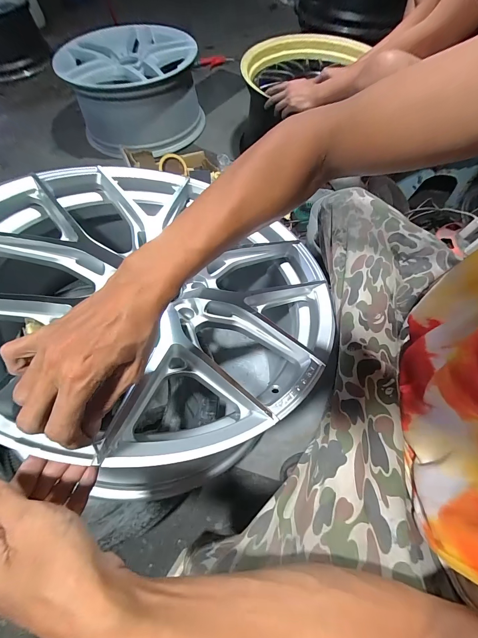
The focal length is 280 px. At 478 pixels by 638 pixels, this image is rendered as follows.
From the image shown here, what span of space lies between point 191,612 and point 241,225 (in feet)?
0.965

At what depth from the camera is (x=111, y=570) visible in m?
0.186

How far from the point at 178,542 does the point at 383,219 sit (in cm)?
73.7

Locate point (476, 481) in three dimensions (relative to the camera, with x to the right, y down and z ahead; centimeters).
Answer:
(21.0, 14.3, 24.3)

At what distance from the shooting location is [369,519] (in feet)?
0.893

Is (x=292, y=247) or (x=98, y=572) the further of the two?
(x=292, y=247)

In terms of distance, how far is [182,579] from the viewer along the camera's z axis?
0.203 meters

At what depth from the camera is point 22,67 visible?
1.546 meters

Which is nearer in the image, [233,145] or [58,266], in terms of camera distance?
[58,266]

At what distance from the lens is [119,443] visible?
0.273 meters

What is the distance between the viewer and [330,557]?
0.816 ft

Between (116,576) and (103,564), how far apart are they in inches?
0.46

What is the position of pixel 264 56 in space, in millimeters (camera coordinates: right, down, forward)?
(89, -935, 981)

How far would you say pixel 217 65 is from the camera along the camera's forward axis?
1513 millimetres

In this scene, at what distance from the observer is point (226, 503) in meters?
0.589

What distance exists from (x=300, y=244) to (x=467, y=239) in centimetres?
57.7

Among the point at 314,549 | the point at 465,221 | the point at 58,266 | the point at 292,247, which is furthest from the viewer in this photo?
the point at 465,221

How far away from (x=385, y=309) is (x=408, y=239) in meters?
0.148

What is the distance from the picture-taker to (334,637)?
184 millimetres

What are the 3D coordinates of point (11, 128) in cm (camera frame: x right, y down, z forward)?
(-97.5, -81.6, 117.9)

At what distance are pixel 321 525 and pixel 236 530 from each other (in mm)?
393

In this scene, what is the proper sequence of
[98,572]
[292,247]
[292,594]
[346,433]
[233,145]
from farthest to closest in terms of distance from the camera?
[233,145]
[292,247]
[346,433]
[292,594]
[98,572]

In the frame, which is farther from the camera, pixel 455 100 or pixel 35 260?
pixel 35 260
